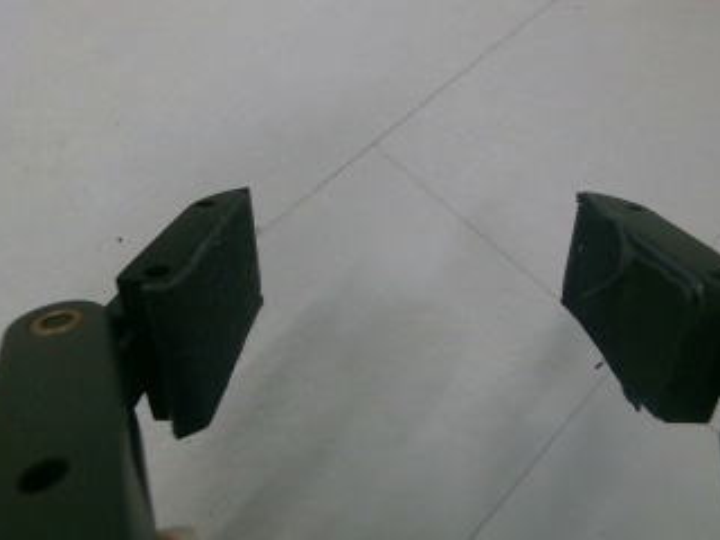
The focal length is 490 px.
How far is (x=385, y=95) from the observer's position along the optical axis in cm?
16.0

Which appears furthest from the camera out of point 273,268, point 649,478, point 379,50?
point 379,50

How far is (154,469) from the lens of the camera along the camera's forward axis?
0.388 ft

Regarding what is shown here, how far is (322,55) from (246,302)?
0.345 feet

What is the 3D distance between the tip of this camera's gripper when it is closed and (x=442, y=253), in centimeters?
3.3

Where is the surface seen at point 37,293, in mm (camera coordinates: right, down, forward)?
(-89, 6, 138)

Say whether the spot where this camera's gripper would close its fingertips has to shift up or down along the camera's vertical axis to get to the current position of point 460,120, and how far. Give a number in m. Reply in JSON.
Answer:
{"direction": "up", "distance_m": 0.043}

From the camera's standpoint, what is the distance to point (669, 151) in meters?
0.146

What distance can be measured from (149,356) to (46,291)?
8.0cm

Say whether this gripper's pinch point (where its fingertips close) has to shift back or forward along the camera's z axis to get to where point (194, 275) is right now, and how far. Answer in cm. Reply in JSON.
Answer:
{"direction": "back", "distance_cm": 2.9}

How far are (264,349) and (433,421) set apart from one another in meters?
0.047

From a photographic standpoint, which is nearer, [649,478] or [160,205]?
[649,478]

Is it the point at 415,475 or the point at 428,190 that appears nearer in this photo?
the point at 415,475

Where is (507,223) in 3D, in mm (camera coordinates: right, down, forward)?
(43, -13, 140)

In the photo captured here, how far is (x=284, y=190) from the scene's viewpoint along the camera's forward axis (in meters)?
0.147

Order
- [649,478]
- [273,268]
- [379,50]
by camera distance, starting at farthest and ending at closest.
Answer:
1. [379,50]
2. [273,268]
3. [649,478]

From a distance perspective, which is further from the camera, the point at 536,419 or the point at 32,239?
the point at 32,239

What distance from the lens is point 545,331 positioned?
12.7cm

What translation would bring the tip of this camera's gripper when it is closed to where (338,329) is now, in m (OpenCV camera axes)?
(-0.015, 0.020, 0.022)

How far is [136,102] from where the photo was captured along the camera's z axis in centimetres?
16.3

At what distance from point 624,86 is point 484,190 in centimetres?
6.4

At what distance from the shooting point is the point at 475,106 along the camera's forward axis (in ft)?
0.514

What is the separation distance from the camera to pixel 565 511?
110 millimetres

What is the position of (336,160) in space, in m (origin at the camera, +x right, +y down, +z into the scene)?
(-0.007, -0.034, 0.151)

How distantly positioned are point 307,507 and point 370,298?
2.10 inches

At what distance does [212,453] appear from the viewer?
11.9 centimetres
